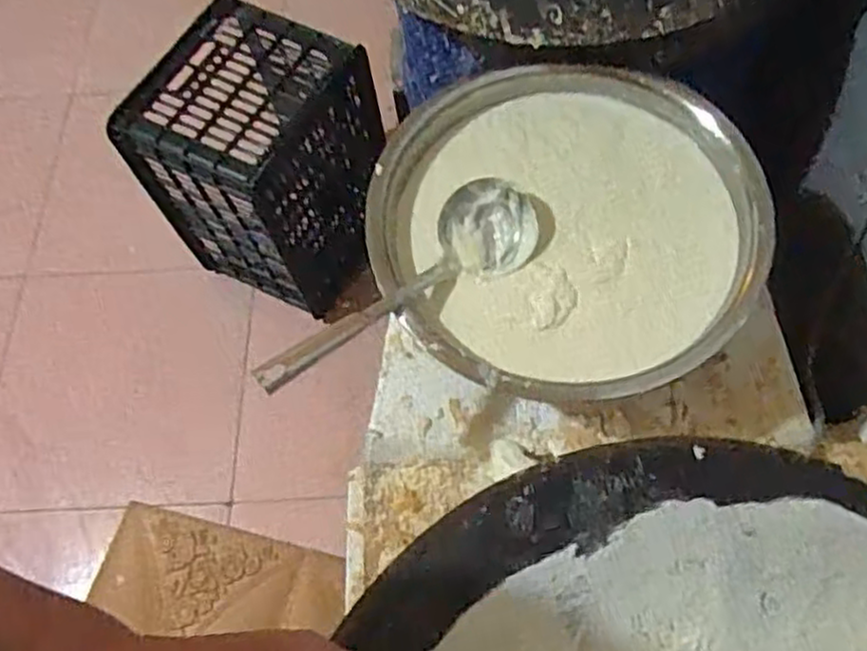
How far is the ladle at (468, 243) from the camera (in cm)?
76.8
